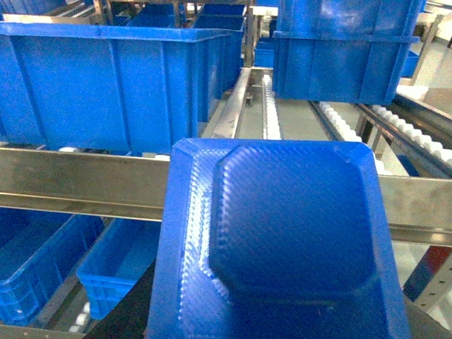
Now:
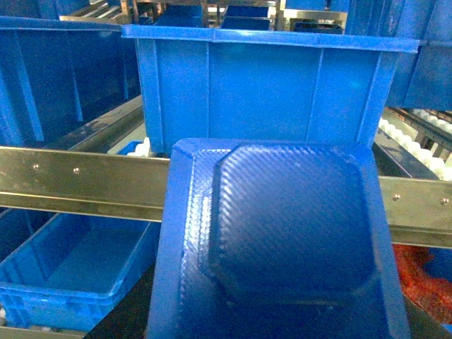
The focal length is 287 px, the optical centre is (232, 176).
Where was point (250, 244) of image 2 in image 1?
moved
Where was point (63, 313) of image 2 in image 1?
out of view
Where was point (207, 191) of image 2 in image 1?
moved
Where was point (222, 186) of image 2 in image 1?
moved
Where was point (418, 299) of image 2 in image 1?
hidden
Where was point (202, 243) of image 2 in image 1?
moved
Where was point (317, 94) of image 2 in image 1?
[121, 83]
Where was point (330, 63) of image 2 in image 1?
[123, 54]
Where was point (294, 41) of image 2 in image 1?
[76, 33]
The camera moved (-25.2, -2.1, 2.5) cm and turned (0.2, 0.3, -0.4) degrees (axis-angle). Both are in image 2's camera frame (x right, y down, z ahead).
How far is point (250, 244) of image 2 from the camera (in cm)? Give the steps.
Match in image 1: it moved, so can't triangulate
Depth by eye ≈ 6.8 cm
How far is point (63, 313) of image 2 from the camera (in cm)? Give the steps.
Match in image 1: out of view, so can't triangulate
Depth by eye ≈ 67.5 cm
